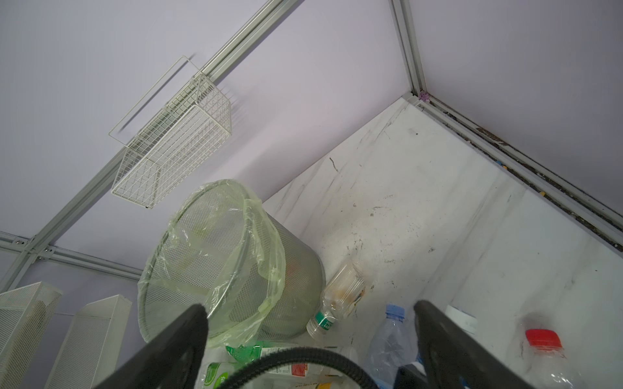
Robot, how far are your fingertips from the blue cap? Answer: 359 mm
